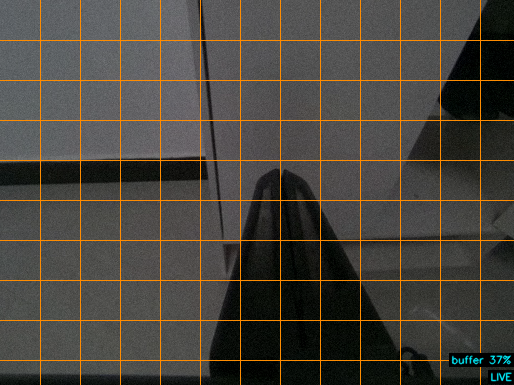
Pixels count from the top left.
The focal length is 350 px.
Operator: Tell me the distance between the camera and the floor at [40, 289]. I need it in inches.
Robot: 21.7
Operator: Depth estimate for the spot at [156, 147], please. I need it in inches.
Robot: 24.5
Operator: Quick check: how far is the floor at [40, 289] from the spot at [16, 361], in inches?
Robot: 4.3
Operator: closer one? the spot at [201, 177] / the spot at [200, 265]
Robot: spot at [200, 265]
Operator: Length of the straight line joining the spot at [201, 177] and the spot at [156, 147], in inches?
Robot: 4.1
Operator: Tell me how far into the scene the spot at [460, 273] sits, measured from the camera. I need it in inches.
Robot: 23.9
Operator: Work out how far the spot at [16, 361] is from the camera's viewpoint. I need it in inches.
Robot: 19.2
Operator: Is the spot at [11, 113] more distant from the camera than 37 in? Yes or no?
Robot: No
